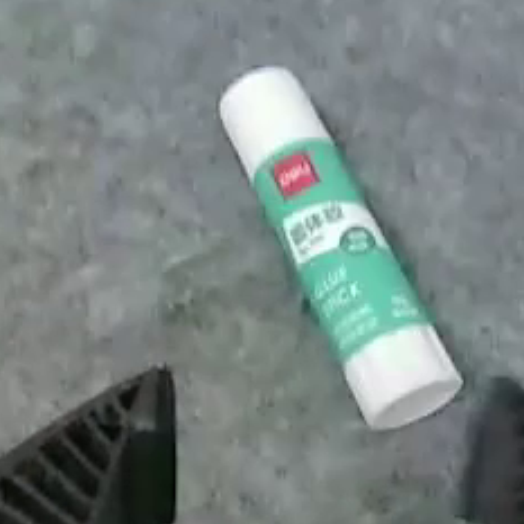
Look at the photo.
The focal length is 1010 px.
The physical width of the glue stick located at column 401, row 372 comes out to 2 centimeters.
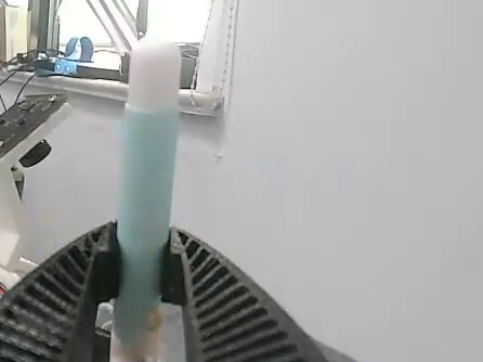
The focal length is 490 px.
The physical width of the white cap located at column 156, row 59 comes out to 1 centimeter.
